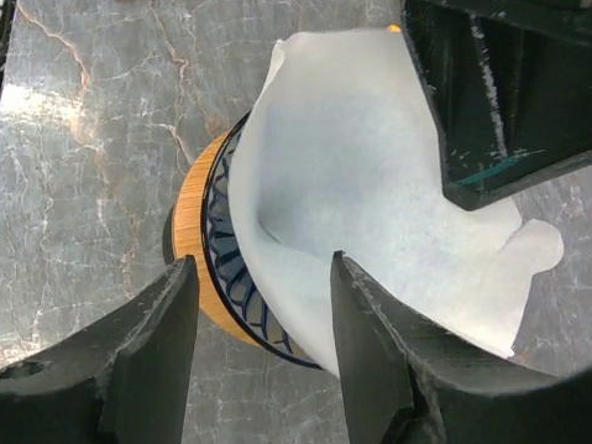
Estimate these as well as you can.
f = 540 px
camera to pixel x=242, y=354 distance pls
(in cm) 36.2cm
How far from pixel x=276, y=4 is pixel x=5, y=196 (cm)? 23.0cm
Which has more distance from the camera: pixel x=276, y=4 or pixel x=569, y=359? pixel x=569, y=359
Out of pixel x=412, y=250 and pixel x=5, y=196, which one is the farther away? pixel x=5, y=196
